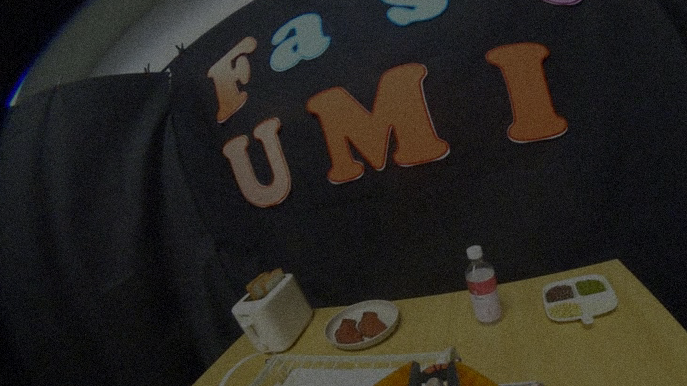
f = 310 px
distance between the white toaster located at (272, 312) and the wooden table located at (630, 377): 0.74 meters
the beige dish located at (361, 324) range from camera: 0.67 meters
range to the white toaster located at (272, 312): 0.69 meters
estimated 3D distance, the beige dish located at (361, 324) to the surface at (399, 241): 0.28 meters
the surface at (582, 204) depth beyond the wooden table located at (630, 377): 0.38 meters
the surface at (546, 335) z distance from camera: 0.40 meters
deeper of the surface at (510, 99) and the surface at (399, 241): the surface at (399, 241)
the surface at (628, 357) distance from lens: 0.24 meters
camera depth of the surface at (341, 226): 0.90 meters
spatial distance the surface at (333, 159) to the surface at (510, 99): 0.50 meters
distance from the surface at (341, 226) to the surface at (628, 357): 0.79 meters
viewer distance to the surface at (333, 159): 0.87 meters
